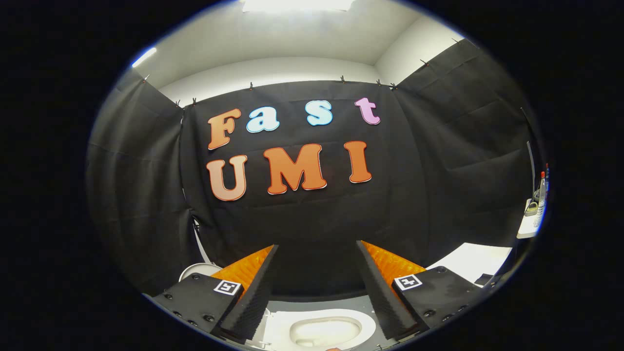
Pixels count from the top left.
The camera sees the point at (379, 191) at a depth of 1147 mm.
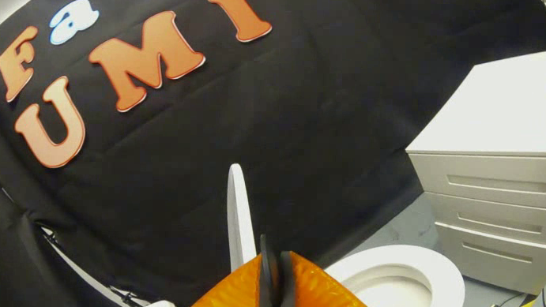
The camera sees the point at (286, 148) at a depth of 1149 mm.
